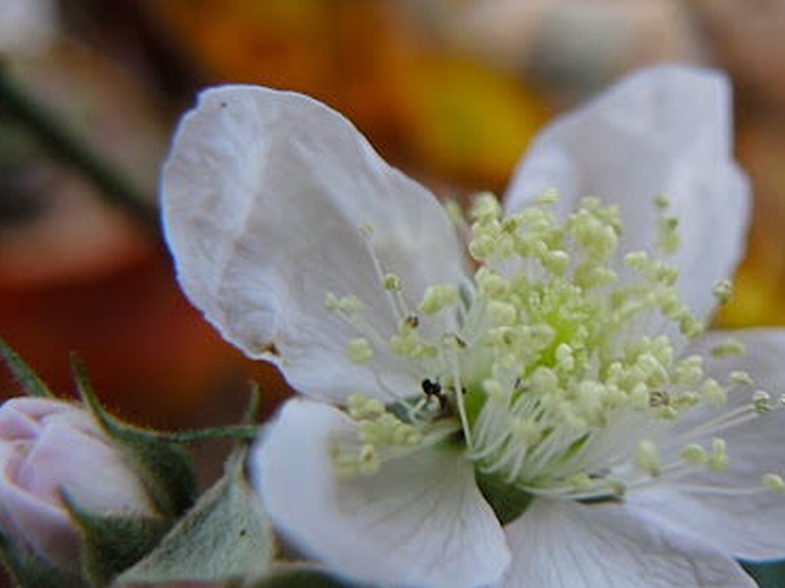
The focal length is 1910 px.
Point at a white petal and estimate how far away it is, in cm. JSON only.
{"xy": [296, 234], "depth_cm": 6.7}
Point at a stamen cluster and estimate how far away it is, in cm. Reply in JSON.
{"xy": [549, 359], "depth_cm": 7.1}
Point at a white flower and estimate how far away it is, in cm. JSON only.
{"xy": [543, 384], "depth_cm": 6.8}
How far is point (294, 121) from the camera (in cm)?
6.6
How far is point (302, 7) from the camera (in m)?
0.106
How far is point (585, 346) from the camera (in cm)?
7.1
